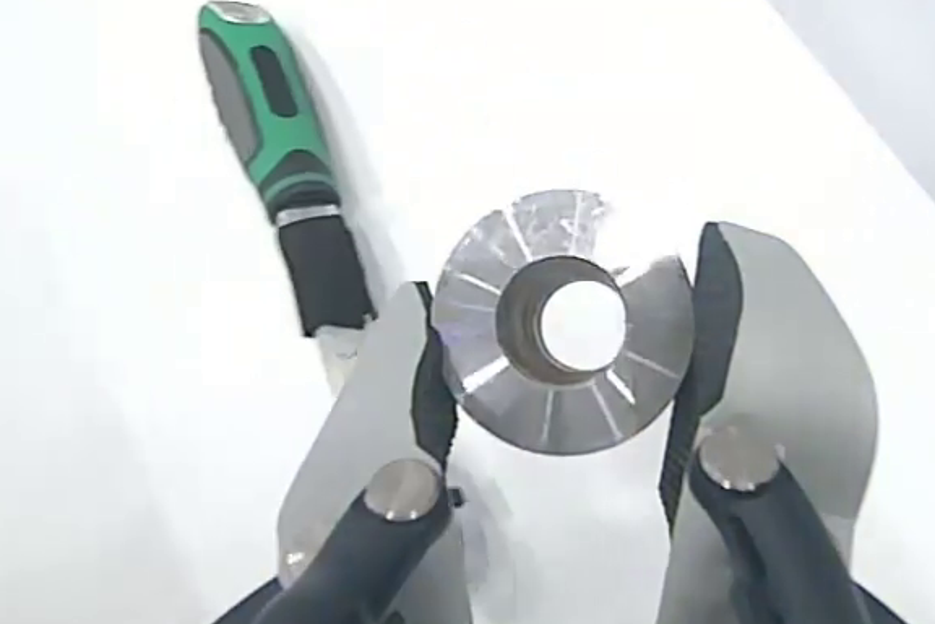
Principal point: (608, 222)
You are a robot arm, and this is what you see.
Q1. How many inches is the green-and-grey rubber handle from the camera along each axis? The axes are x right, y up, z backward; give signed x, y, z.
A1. [-3.9, 2.2, -9.3]

